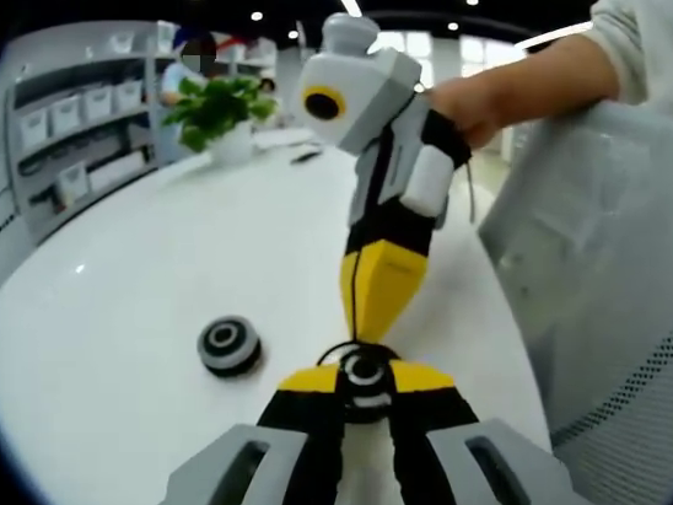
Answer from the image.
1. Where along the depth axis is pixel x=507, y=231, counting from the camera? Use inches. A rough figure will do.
9
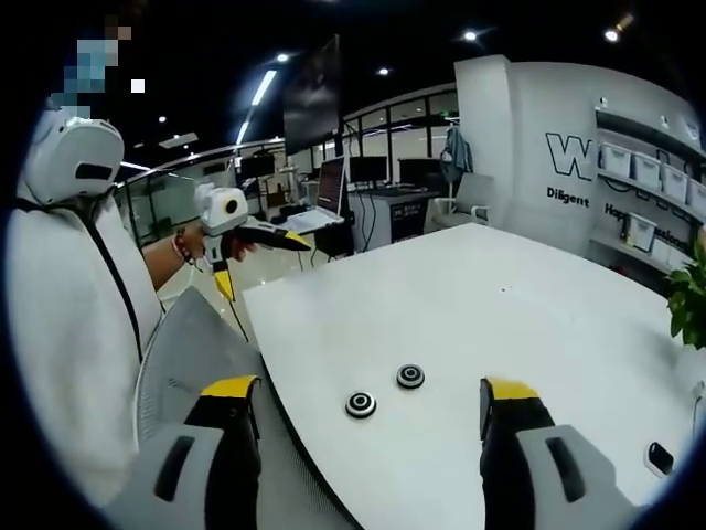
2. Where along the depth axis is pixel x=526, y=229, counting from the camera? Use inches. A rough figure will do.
42
